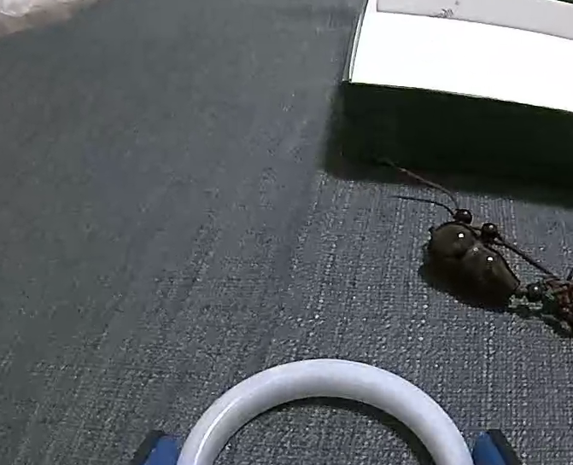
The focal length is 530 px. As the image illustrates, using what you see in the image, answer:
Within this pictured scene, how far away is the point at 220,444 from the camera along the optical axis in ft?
0.389

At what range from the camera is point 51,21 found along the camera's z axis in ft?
2.006

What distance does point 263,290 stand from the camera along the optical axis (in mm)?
159

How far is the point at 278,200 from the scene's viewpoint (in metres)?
0.192

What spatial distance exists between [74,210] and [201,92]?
102 mm

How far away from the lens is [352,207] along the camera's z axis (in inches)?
7.39

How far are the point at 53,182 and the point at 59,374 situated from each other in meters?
0.105

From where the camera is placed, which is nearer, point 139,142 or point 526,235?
point 526,235

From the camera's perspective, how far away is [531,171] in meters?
0.190

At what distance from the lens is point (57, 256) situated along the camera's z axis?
0.178 m

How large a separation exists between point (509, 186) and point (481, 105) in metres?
0.037

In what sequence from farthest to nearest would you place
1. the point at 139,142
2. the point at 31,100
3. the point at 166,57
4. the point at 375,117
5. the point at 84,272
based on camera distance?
the point at 166,57, the point at 31,100, the point at 139,142, the point at 375,117, the point at 84,272

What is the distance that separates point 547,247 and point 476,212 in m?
0.029

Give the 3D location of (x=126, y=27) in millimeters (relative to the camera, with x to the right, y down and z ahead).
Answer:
(-123, -160, 372)

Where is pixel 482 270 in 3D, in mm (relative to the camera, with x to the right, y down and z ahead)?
(58, 10, 150)

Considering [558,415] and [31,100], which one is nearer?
[558,415]

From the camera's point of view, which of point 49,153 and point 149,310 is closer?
point 149,310

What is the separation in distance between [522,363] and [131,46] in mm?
311

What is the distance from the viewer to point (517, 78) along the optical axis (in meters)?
0.271

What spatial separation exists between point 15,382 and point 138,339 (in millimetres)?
41

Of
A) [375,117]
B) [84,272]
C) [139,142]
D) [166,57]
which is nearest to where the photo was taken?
[84,272]

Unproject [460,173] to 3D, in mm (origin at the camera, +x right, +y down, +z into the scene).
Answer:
(68, -25, 201)

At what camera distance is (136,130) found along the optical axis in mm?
241
